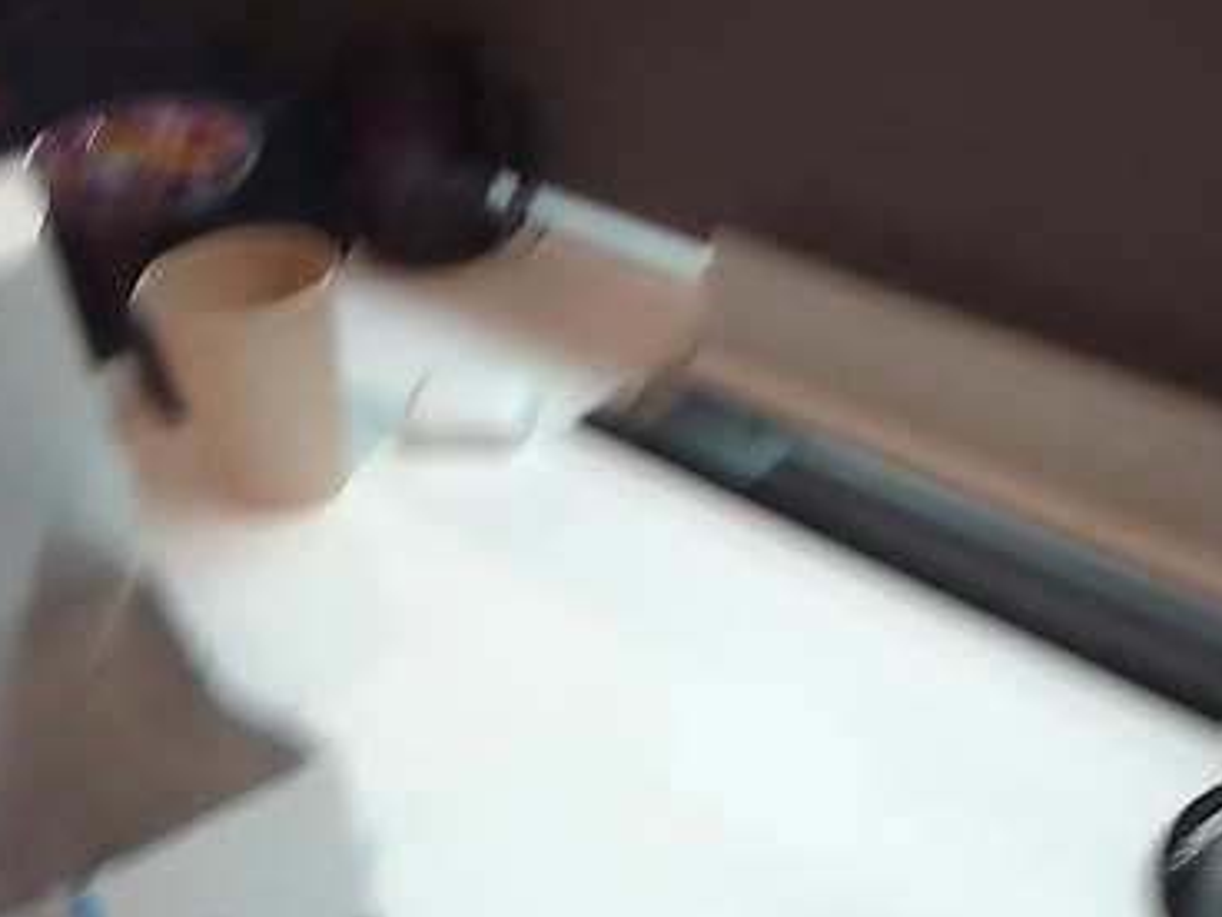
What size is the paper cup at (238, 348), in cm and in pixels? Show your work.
True size ≈ 10.6 cm
Edge pixels: (235, 231), (244, 496)
Size in pixels = √((244 − 235)² + (496 − 231)²) = 265 px
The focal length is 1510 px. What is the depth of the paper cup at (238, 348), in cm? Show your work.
Distance from the camera = focal length × true size / size in pixels = 1510 × 10.6 / 265 = 60.4 cm
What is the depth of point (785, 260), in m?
0.67
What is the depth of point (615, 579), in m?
0.59
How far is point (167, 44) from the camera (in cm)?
79.0
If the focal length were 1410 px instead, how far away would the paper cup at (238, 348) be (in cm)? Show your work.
Distance from the camera = focal length × true size / size in pixels = 1410 × 10.6 / 265 = 56.4 cm
